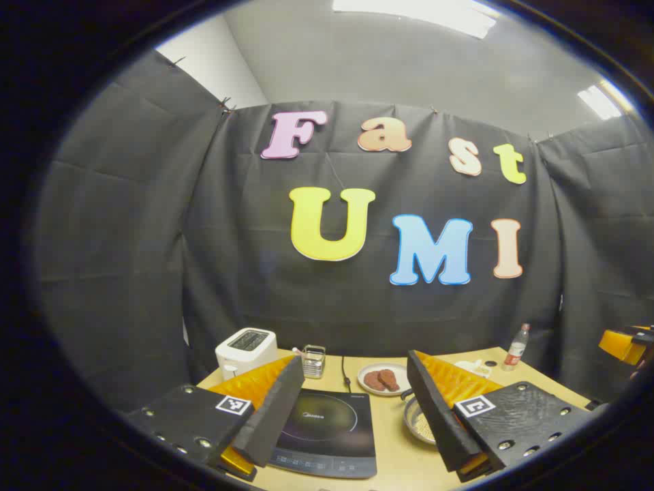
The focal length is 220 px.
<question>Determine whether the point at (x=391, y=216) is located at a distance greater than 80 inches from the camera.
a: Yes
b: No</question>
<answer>b</answer>
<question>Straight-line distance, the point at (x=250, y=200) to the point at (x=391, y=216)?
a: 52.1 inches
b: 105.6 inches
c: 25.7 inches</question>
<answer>c</answer>
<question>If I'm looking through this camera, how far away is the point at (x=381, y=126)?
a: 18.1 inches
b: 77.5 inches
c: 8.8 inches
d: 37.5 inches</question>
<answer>d</answer>
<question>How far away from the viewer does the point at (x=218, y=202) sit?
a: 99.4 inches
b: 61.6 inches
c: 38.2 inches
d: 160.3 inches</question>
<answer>c</answer>
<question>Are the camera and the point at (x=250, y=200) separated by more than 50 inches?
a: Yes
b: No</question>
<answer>b</answer>
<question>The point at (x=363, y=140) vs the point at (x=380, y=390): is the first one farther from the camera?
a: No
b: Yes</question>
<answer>b</answer>
